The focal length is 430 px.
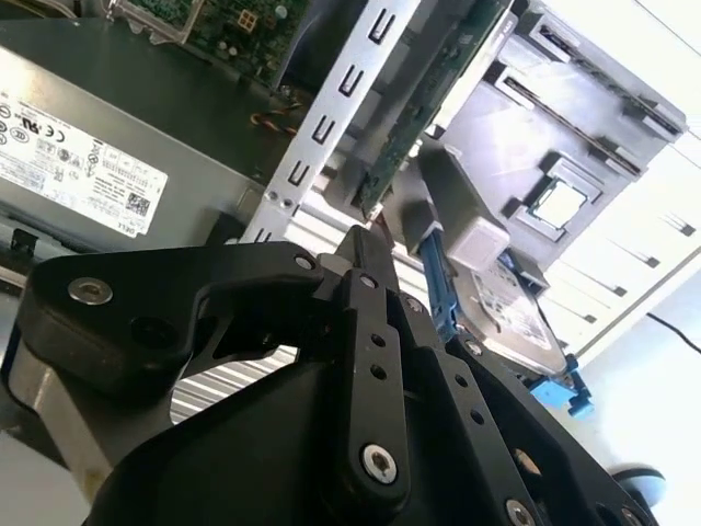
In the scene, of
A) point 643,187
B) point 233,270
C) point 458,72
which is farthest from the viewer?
point 643,187

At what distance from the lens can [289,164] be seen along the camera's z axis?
186 mm

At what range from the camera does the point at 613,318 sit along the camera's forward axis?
0.444 m

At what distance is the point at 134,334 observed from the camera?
0.068 meters

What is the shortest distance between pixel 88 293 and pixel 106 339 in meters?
0.011

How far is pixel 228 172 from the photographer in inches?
8.03

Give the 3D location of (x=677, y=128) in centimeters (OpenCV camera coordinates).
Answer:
(24.0, -9.8, 31.4)

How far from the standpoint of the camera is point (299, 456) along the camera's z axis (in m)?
0.066

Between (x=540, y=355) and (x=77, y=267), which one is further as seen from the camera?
(x=540, y=355)

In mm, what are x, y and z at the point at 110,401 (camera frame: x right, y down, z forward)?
(-38, 22, 67)

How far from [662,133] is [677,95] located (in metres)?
0.042

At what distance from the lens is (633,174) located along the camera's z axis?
0.334 metres

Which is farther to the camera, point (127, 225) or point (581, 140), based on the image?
point (581, 140)

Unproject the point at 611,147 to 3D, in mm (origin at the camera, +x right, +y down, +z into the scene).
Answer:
(202, -88, 330)

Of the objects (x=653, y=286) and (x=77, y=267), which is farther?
(x=653, y=286)

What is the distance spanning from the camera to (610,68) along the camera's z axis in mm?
309

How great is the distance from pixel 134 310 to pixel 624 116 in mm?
377

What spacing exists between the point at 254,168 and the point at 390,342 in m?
0.150

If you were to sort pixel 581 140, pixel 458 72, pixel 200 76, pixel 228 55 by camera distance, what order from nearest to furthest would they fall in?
pixel 458 72 → pixel 200 76 → pixel 228 55 → pixel 581 140

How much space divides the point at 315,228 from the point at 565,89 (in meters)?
0.227

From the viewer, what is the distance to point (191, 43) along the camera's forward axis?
292 millimetres

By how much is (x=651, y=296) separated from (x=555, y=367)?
0.223m

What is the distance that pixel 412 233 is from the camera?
364 millimetres
